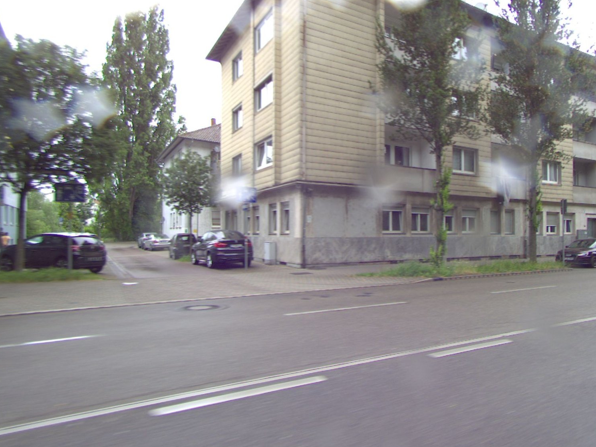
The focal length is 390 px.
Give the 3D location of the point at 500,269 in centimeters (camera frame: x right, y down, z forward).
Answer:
(792, 174, 1509)

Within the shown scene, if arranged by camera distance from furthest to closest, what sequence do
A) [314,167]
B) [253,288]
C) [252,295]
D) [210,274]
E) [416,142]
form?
[416,142]
[314,167]
[210,274]
[253,288]
[252,295]

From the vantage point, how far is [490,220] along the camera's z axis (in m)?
22.6

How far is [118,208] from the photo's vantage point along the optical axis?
5436cm

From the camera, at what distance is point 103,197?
5363cm

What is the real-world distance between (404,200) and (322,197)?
15.6 feet

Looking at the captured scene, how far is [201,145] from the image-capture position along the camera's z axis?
37773mm

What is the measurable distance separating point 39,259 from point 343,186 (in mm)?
12083

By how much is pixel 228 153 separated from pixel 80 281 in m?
13.8

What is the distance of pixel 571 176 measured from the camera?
2820 cm

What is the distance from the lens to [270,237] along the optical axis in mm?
18920

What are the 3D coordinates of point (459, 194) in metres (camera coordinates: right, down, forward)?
(8.75, -1.50, 21.04)

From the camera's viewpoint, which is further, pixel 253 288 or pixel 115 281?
pixel 115 281

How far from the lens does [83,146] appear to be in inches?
485

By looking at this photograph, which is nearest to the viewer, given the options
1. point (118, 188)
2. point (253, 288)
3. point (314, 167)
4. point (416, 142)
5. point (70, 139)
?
point (253, 288)

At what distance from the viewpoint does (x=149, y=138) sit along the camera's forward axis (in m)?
53.2

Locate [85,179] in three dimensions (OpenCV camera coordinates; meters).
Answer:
(-7.18, -1.43, 13.58)

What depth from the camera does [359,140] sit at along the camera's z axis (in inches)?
705

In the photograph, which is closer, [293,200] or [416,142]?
[293,200]

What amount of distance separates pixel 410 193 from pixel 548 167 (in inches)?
488

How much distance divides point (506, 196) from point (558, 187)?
518cm

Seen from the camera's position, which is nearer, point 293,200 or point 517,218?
point 293,200

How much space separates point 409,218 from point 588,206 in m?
17.0
